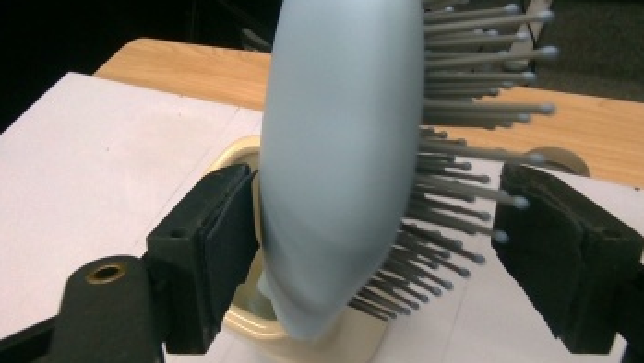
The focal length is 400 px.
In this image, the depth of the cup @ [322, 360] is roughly 16.5 cm.
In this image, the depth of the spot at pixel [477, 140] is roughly 31.2 cm.
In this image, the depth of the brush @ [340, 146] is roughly 7.1 cm.
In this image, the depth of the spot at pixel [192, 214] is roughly 7.9 cm.
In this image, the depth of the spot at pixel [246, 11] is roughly 144.9 cm.
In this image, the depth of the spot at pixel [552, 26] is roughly 130.6 cm.
